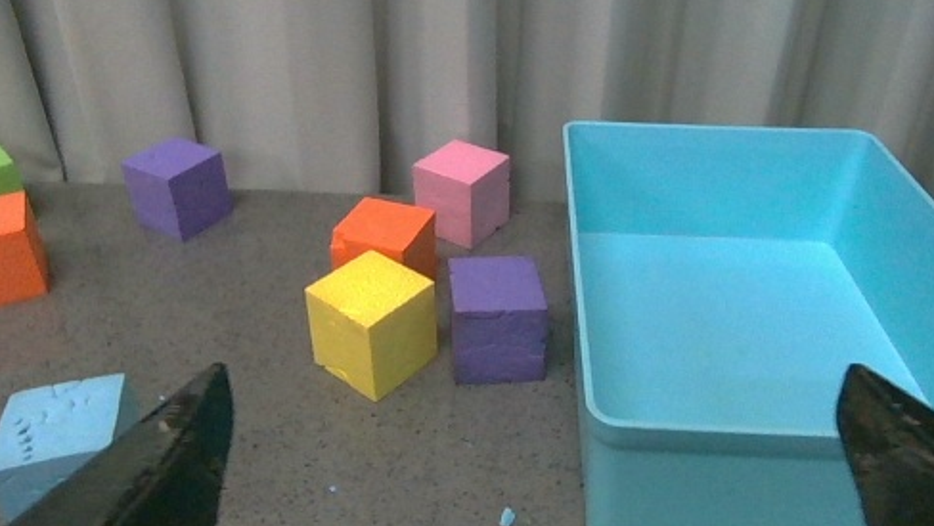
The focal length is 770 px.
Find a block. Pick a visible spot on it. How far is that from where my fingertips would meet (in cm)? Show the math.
Where the fingertips would meet: at (516, 385), depth: about 10.0 cm
Block: at (372, 318), depth: about 45.7 cm
Ahead = object depth - fingertip depth = 45.7 - 10.0 = 35.7 cm
Right of the fingertips: about -5.8 cm
Down from the fingertips: about 4.0 cm
Straight-line distance = sqrt(ahead^2 + right^2 + down^2) = sqrt(35.7^2 + (-5.8)^2 + 4.0^2) = 36.4 cm
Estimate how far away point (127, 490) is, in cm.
7.5
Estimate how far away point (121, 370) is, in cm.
51.1
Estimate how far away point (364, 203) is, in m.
0.578
